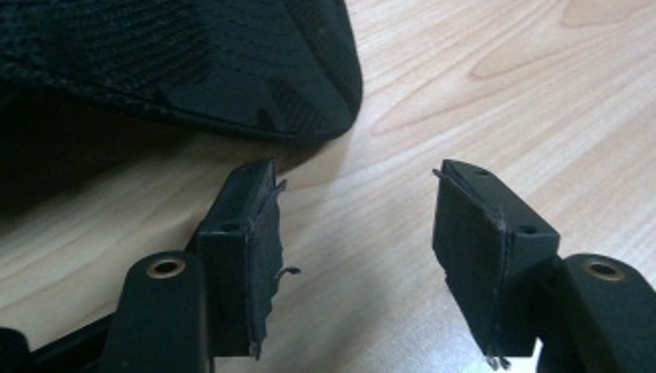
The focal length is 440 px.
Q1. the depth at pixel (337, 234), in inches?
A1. 5.0 in, roughly.

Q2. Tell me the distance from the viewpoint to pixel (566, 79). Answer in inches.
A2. That's 6.8 in.

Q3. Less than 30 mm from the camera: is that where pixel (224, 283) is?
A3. No.

